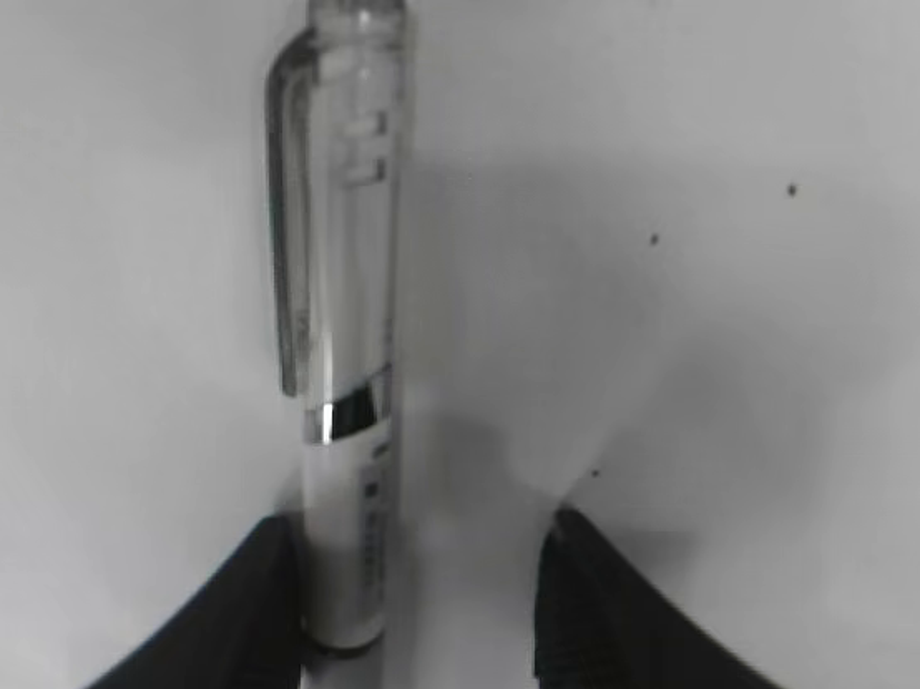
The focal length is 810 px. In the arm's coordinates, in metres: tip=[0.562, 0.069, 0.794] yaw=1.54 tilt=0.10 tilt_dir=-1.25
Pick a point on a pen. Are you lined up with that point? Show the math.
Pen: at (347, 417)
Where the gripper would land: (414, 537)
Offset right in the image ≈ -0.008 m
Offset up in the image ≈ 0.026 m
Image right, in the arm's axes = (cos(yaw), sin(yaw)) = (cos(1.54), sin(1.54)) = (0.031, 1.000)
Image up, in the arm's axes = (-sin(yaw), cos(yaw)) = (-1.000, 0.031)
Move = offset right × image right + offset up × image up = -0.008 × (0.031, 1.000) + 0.026 × (-1.000, 0.031) = (-0.026, -0.007) m
Target = tip + move = (0.562, 0.069) + (-0.026, -0.007) = (0.536, 0.062) m
Distance to move = √((-0.026)² + (-0.007)²) = 0.027 m
Lined up (within 0.02 m)? 0.027 ≥ 0.02, so no
